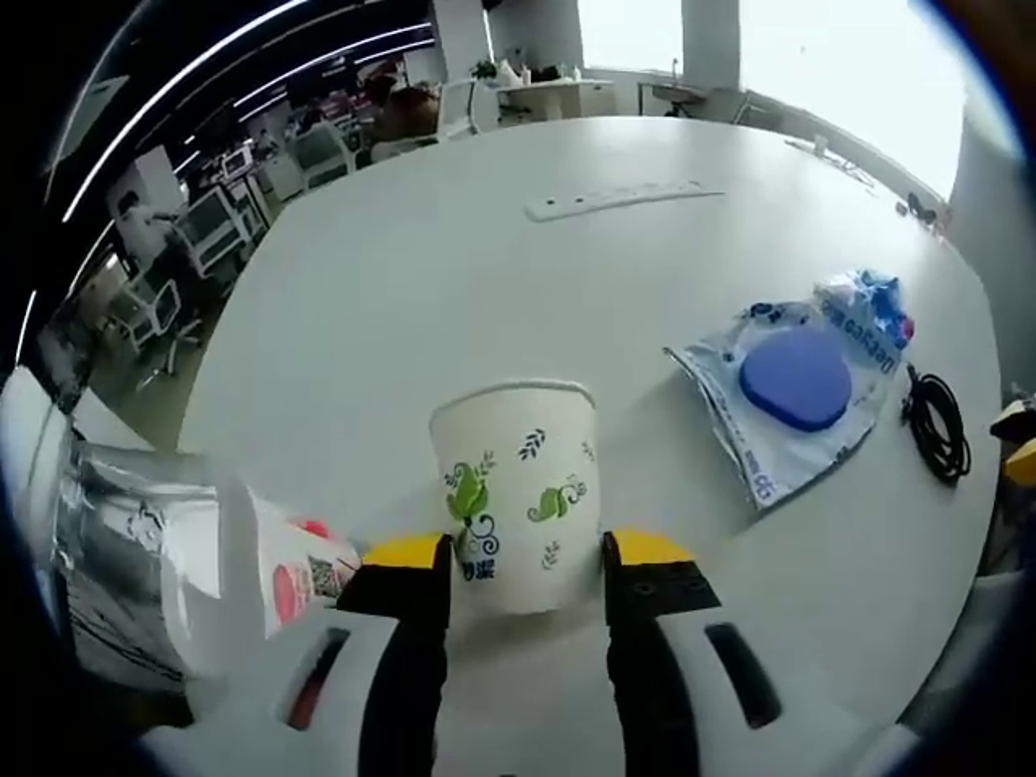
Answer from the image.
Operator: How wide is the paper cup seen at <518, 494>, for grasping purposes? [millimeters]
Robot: 51 mm
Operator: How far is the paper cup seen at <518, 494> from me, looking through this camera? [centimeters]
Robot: 10.0 cm
